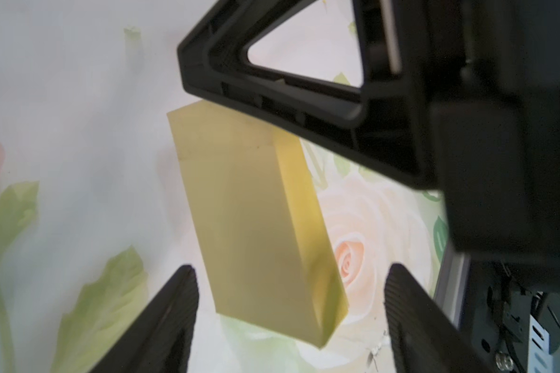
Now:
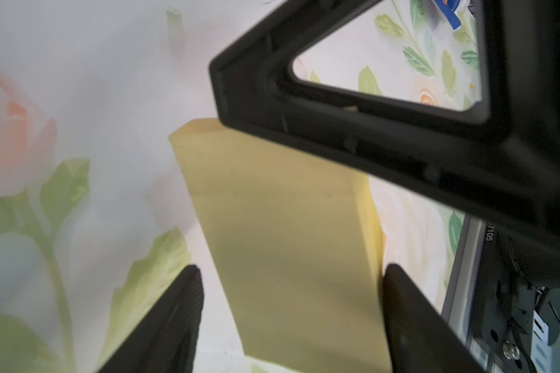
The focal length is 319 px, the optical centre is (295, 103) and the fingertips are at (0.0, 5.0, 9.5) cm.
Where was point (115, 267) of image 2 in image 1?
[63, 292]
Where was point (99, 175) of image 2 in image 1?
[48, 198]
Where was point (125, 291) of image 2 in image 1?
[75, 316]
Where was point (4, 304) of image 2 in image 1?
out of view
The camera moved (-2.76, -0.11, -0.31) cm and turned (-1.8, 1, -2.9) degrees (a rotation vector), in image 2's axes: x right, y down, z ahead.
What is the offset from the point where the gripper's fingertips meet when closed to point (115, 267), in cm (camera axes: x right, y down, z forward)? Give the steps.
Same point in image 1: (63, 292)
Lens distortion: small
Without the rotation = (63, 292) rotated by (1.8, -1, 2.9) degrees = (49, 269)
Disparity in x = 49 − 115 = -66 px
Pixels from centre = 49 − 295 = -246 px
Depth = (focal length × move right − pixels from centre × move ahead) / disparity = (319 × (-2.76) − (-246) × (-0.31)) / (-66) = (-880.44 − 76.26) / (-66) = -956.7 / (-66) = 14.5 cm
Right of the camera ≈ -8.2 cm
Down from the camera ≈ 7.0 cm
From the fingertips = (right, down, depth) − fingertips = (-8.2, 7.0, 14.5) − (0.0, 5.0, 9.5) = (-8.2, 2.0, 5.0) cm
Would closing now pinch that exact spot? no
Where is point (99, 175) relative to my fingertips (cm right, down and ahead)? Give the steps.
Same point in image 1: (48, 198)
Lens distortion: small
Without the rotation = (48, 198) rotated by (1.8, -1, 2.9) degrees = (37, 176)
Disparity in x = 37 − 99 = -62 px
Pixels from centre = 37 − 295 = -258 px
Depth = (focal length × move right − pixels from centre × move ahead) / disparity = (319 × (-2.76) − (-258) × (-0.31)) / (-62) = (-880.44 − 79.98) / (-62) = -960.42 / (-62) = 15.5 cm
Right of the camera ≈ -9.5 cm
Down from the camera ≈ 3.3 cm
From the fingertips = (right, down, depth) − fingertips = (-9.5, 3.3, 15.5) − (0.0, 5.0, 9.5) = (-9.5, -1.7, 6.0) cm
Would closing now pinch that exact spot? no
